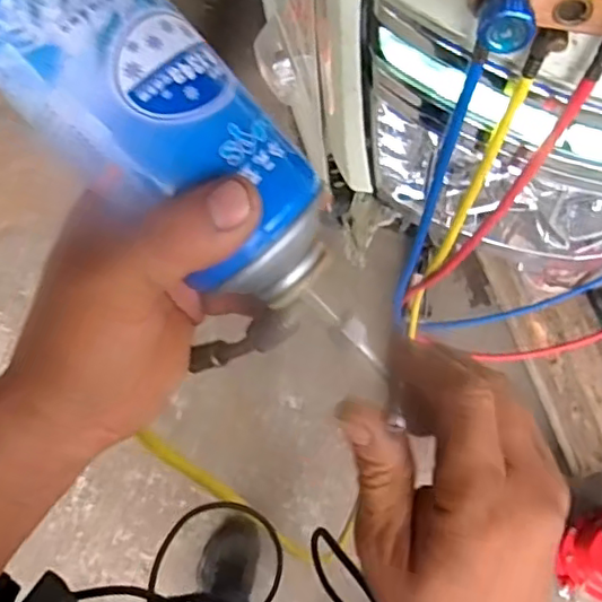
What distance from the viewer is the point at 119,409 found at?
0.876 ft

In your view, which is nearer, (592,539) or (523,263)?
(523,263)

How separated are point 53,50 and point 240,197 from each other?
0.073 meters

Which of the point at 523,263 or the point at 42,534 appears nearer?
the point at 523,263

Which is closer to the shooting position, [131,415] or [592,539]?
[131,415]

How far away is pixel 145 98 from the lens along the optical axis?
212mm

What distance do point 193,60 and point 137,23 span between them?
0.82 inches

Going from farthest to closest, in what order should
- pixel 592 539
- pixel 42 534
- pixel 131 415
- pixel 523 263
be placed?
pixel 42 534, pixel 592 539, pixel 523 263, pixel 131 415

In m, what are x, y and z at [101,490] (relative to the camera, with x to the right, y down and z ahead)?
(-0.392, 0.371, 1.389)

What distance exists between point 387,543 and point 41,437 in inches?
5.23

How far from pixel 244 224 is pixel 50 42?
0.082m

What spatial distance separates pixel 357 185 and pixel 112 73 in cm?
55.9

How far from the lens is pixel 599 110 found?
586 mm

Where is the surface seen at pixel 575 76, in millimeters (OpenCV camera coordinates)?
(206, -168, 475)

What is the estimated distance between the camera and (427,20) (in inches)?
18.99

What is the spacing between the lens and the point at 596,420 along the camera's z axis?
1.248 metres

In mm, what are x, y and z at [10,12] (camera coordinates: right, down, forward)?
(-88, -88, 203)

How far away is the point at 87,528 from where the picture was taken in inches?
54.49

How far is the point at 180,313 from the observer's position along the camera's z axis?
11.40 inches

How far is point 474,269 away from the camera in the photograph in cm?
148.5

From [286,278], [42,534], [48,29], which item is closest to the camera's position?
[48,29]

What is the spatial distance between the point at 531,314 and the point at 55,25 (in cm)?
129.1

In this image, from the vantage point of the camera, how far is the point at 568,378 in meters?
1.288
